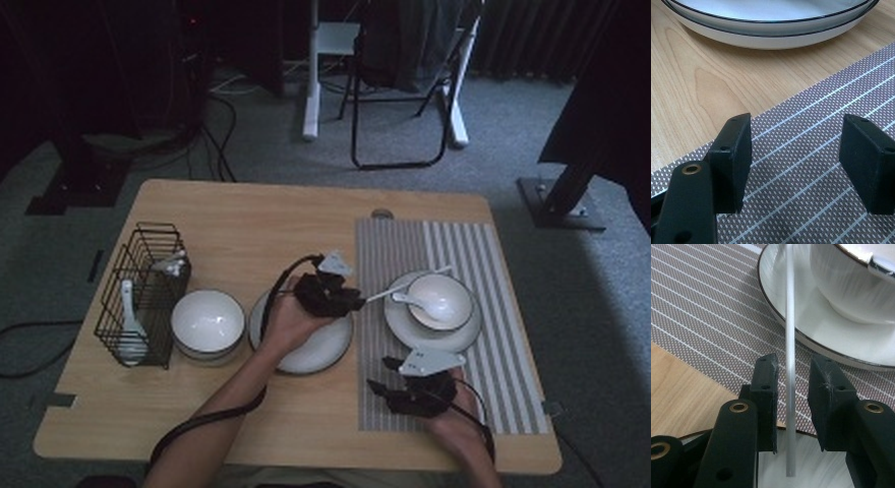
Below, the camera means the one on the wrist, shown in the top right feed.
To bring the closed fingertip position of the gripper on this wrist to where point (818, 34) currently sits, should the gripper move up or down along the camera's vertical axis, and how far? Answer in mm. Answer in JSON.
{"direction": "up", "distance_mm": 60}

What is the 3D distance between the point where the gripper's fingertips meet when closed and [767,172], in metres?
0.023

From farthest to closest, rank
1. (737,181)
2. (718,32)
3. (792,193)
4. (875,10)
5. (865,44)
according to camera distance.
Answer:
(875,10) > (865,44) > (718,32) > (792,193) > (737,181)

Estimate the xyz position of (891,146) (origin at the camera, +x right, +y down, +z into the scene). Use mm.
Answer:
(37, 8, 68)

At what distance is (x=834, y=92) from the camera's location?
146mm

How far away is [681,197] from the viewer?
2.17 inches

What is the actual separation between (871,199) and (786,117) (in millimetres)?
72

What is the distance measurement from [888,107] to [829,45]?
0.068m

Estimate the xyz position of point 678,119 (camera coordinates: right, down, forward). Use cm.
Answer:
(-5.7, -0.2, 13.2)

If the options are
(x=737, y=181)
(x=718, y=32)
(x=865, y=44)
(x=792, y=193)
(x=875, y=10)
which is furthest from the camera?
(x=875, y=10)

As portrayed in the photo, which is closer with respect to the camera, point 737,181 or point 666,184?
point 737,181

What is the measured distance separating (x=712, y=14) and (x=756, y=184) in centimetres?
9.7

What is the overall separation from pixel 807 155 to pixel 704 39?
124 mm

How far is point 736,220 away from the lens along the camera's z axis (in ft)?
0.333

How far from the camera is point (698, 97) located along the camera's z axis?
0.142m

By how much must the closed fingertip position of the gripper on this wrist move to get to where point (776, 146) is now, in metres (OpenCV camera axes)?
(-0.008, 0.007, 0.011)

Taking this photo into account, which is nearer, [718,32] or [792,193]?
[792,193]

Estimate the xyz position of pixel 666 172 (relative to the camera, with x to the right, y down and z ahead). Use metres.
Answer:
(-0.054, 0.026, 0.113)

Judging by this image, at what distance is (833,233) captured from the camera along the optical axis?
9.9 cm

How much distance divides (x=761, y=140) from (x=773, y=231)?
0.047 meters

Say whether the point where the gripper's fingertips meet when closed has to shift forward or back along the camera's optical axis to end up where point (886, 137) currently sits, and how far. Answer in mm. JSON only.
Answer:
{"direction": "back", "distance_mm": 39}

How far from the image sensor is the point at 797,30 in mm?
129

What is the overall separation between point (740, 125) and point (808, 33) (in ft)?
0.259

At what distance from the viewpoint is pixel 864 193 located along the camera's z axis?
7.7 centimetres

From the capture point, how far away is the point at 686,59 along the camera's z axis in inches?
6.38

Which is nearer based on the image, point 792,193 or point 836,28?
point 792,193

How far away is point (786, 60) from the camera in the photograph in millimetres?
163
